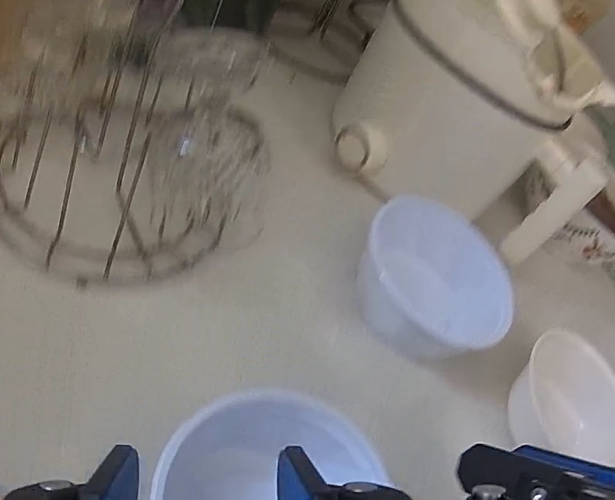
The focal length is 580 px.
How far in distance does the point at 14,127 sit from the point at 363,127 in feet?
0.829

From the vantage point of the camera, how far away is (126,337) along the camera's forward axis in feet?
0.999

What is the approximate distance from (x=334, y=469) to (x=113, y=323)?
5.65 inches

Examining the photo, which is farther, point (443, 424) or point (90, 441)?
point (443, 424)

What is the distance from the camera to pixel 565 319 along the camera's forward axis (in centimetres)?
50.0

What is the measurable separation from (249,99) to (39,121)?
0.605 ft

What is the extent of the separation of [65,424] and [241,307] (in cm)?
13.0

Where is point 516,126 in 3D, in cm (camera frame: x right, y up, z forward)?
(15.2, 9.1, 39.7)

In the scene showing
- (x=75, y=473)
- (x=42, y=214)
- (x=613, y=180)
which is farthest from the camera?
(x=613, y=180)

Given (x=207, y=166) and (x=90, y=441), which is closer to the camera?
(x=90, y=441)

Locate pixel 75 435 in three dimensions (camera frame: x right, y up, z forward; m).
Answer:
(-0.112, -0.090, 0.259)

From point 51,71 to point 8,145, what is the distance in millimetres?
75

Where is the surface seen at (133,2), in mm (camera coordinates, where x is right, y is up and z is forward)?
(-91, 140, 293)

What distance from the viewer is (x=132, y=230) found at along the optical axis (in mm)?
347

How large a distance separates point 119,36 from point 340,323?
223 millimetres

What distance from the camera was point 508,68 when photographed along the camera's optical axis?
366 millimetres

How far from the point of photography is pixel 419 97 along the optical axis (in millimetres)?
412

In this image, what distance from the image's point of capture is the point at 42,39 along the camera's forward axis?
0.966 feet

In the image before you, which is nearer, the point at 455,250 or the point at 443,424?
the point at 443,424

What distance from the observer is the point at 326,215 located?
43.5cm

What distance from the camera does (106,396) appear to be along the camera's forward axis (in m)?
0.279

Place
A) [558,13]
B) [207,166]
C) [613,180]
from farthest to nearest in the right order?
[613,180] → [558,13] → [207,166]

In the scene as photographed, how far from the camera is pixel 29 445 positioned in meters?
0.245
